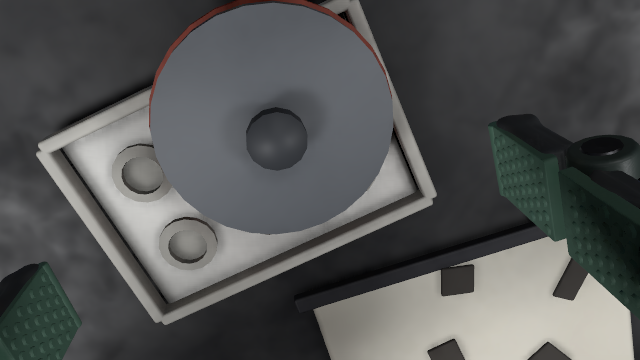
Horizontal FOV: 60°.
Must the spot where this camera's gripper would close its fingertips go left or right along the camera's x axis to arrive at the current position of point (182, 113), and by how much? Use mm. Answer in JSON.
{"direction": "left", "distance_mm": 54}

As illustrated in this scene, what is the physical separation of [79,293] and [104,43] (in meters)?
0.17

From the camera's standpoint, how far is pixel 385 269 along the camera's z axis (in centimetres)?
37.4

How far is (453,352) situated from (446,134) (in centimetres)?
16.1

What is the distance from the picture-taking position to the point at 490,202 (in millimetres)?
371

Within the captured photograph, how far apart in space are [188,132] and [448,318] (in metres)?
0.23

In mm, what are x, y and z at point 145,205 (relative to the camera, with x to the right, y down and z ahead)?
(-106, 16, 338)

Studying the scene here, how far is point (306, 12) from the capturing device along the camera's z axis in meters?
0.26

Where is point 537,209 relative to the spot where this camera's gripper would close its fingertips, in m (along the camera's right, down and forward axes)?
(0.071, -0.006, -0.023)

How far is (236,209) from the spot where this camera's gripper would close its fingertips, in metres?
0.13

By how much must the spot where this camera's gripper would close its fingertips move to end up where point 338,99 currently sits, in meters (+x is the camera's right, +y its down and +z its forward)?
(0.022, -0.054, 0.106)

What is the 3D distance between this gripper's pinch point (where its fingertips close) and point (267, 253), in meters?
0.19

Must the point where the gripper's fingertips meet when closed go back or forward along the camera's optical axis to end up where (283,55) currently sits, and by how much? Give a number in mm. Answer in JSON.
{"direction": "forward", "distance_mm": 94}

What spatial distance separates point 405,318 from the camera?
38.6cm

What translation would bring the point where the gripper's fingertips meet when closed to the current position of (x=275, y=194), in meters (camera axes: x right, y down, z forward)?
(-0.011, -0.006, 0.124)

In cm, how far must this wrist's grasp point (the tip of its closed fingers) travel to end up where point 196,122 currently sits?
12.1

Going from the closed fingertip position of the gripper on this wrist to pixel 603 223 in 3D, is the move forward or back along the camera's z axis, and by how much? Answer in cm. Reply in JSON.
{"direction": "back", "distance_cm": 5.7}

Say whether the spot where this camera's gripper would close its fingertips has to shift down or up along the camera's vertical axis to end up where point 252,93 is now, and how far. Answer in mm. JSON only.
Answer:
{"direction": "up", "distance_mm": 56}

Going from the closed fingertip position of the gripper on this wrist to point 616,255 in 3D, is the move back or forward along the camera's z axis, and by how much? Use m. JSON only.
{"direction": "back", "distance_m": 0.057}

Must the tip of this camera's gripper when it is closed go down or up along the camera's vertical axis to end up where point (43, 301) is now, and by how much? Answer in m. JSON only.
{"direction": "down", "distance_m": 0.021}
